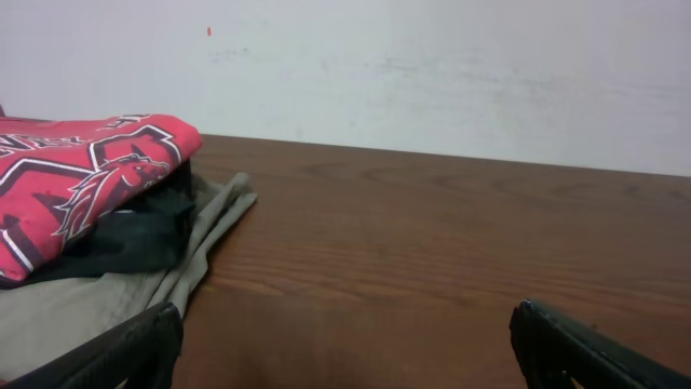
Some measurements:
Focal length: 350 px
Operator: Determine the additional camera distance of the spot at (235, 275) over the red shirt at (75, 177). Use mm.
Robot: 89
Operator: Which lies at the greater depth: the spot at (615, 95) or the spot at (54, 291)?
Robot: spot at (615, 95)
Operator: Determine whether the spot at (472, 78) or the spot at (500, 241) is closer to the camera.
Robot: spot at (500, 241)
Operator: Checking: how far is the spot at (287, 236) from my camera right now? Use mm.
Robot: 391
